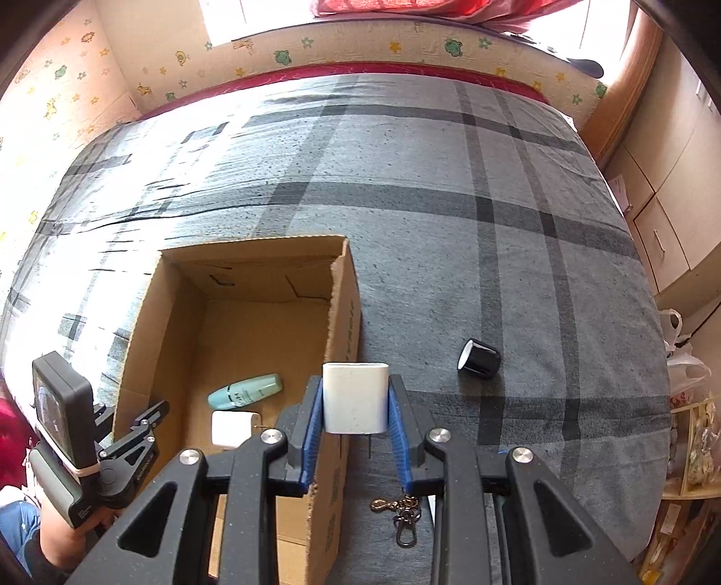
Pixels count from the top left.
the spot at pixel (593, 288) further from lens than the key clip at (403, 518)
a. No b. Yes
b
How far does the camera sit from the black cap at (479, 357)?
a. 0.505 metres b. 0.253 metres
b
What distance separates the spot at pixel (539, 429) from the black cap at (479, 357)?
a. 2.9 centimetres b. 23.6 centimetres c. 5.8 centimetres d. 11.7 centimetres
d
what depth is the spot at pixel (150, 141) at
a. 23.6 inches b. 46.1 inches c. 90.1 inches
a
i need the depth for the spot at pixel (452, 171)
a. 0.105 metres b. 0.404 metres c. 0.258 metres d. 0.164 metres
b
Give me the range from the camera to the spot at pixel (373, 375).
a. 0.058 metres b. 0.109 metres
b
